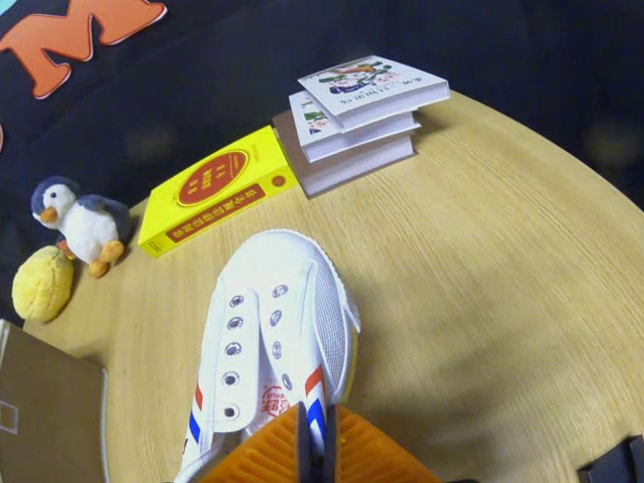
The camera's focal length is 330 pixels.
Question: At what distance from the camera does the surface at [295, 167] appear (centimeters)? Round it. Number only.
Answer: 42

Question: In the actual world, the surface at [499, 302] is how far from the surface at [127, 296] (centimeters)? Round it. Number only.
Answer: 49

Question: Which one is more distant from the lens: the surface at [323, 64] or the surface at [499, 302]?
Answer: surface at [323, 64]

